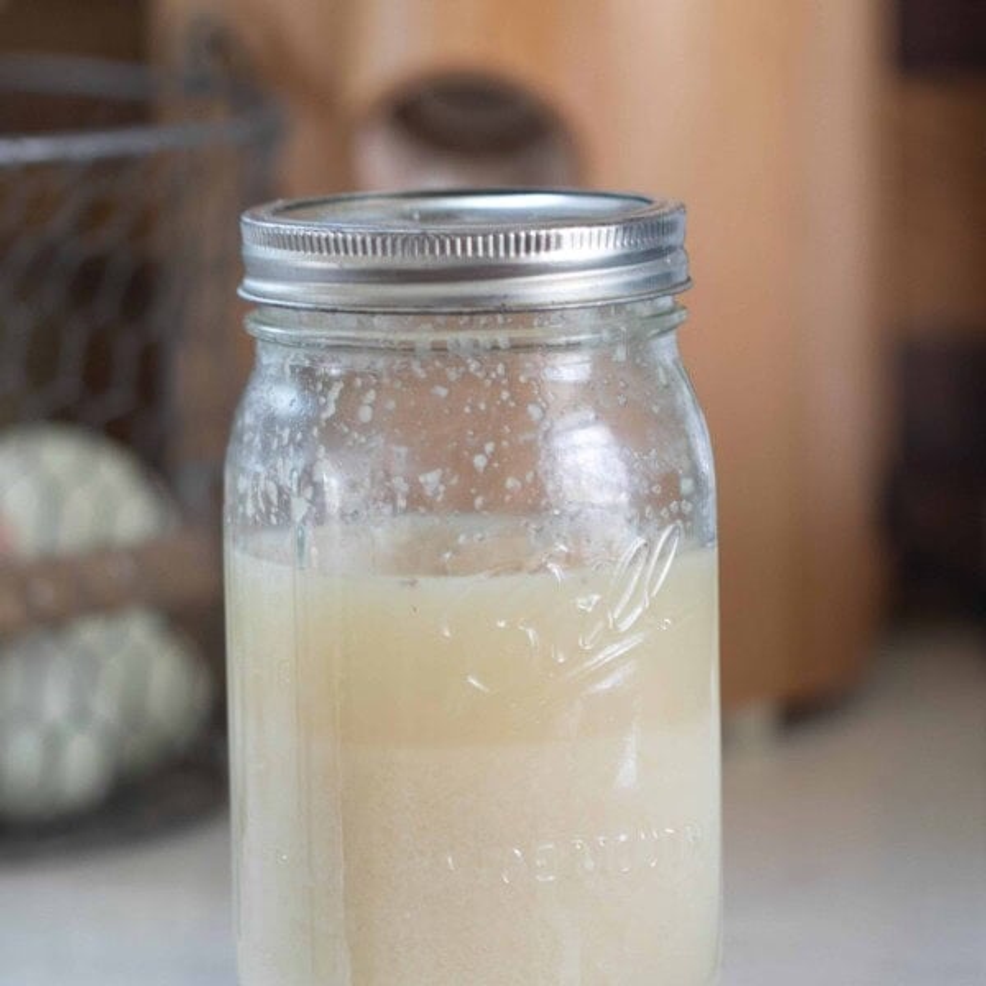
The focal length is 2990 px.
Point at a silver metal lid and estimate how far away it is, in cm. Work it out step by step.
Pixel: (464, 252)
Endpoints: (244, 255), (681, 245)
Size in pixels = √((681 − 244)² + (255 − 245)²) = 437 px
Real size ≈ 8.9 cm
Distance from the camera = focal length × real size / size in pixels = 2990 × 8.9 / 437 = 60.9 cm
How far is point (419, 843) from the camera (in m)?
0.62
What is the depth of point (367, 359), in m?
0.62
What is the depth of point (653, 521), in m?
0.64
